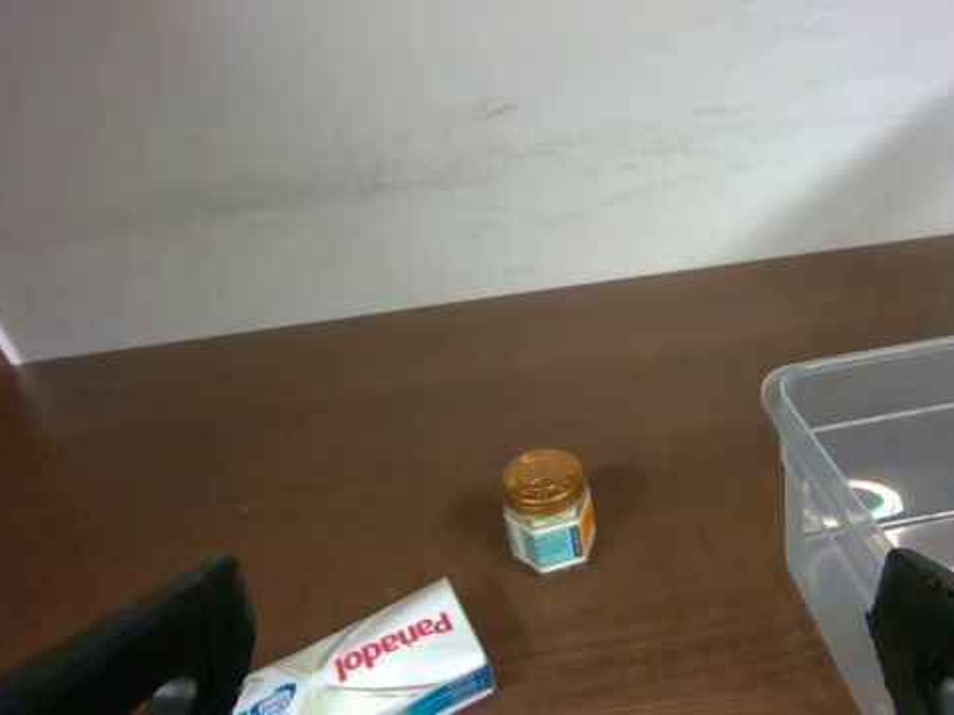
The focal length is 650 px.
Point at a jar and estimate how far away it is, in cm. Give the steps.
Location: (547, 487)
Endpoints: (539, 449), (556, 569)
Span in the image = √((556 - 539)² + (569 - 449)²) = 121 px
Actual span ≈ 5.9 cm
Distance from the camera = focal length × actual span / span in the image = 650 × 5.9 / 121 = 31.7 cm
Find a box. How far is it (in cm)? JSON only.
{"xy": [400, 664], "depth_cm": 25.9}
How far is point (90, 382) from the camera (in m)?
0.603
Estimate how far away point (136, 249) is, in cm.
61.2
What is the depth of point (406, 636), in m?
0.266
